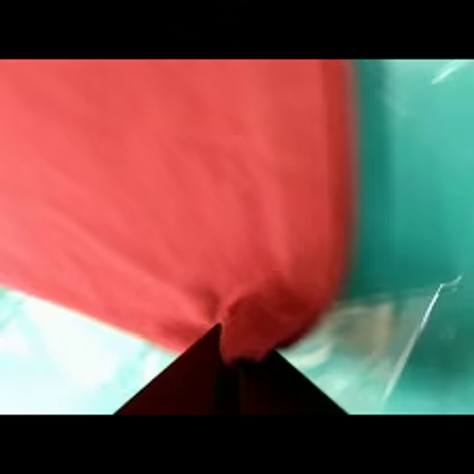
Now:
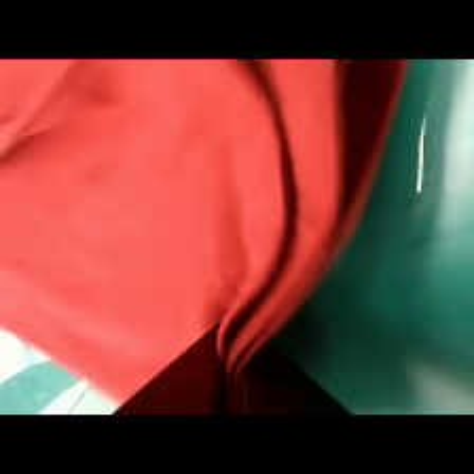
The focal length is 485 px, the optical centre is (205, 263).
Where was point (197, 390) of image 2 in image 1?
on the gripper
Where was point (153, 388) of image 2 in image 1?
on the gripper
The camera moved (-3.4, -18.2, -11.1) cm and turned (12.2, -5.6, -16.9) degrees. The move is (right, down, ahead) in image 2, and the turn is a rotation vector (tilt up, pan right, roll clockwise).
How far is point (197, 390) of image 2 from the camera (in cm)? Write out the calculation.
Match in image 1: it moves with the camera, so can't triangulate
Depth by eye ≈ 11.7 cm
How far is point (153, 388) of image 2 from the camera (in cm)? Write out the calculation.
Match in image 1: it moves with the camera, so can't triangulate
Depth by eye ≈ 11.7 cm
